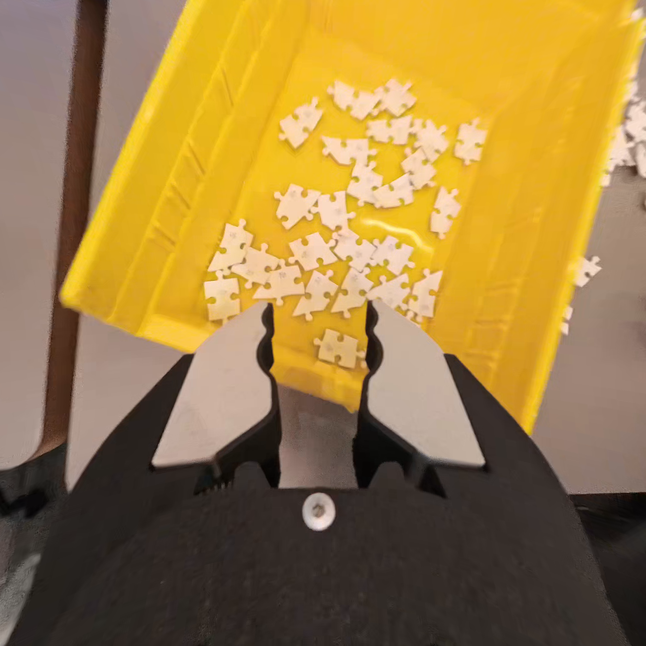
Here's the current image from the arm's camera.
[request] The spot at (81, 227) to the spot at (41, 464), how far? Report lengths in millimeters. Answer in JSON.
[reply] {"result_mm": 959}
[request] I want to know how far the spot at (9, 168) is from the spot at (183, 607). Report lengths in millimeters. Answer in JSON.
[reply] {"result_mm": 322}
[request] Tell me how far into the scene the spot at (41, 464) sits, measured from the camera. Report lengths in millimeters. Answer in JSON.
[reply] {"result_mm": 781}
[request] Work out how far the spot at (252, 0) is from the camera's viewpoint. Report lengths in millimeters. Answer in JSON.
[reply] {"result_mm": 149}
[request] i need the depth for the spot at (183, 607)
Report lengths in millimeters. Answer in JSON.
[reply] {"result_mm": 39}
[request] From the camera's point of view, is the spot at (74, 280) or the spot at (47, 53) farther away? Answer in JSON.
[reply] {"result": "spot at (47, 53)"}
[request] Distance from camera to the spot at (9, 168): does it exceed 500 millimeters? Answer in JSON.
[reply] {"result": false}
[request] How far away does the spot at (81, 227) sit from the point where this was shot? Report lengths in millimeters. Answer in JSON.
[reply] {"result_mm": 225}
